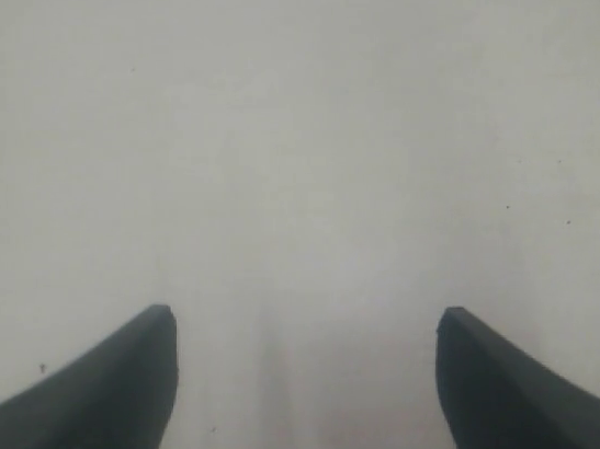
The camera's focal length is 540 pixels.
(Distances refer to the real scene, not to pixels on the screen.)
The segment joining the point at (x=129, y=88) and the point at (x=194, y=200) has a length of 69 millimeters.
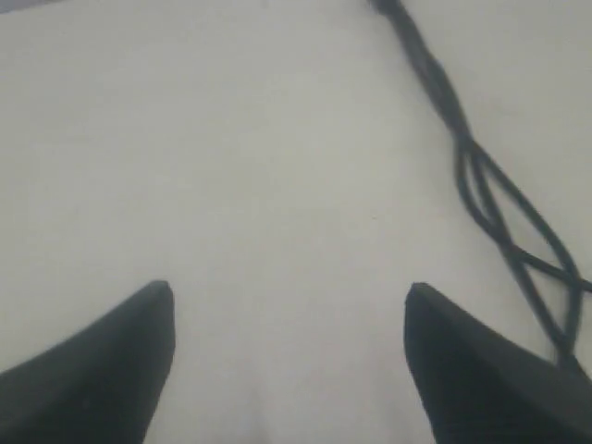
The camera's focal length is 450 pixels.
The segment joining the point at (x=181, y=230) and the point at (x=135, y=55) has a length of 191 millimeters.
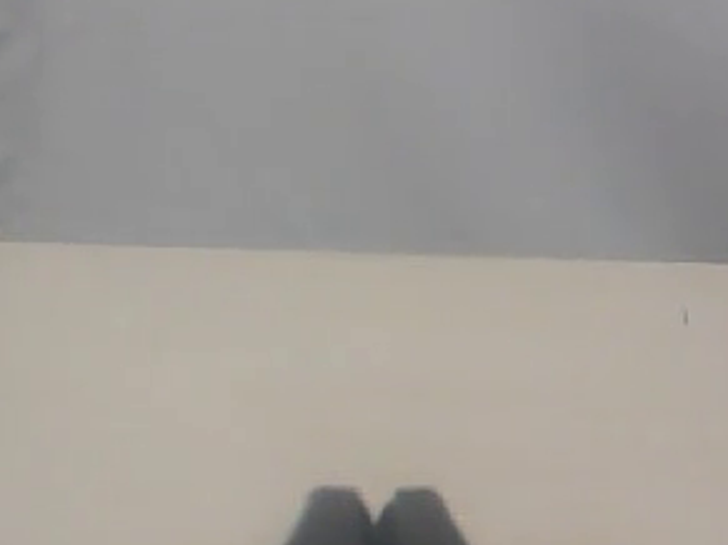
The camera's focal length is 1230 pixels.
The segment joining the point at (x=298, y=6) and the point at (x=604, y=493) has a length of 399 millimeters.
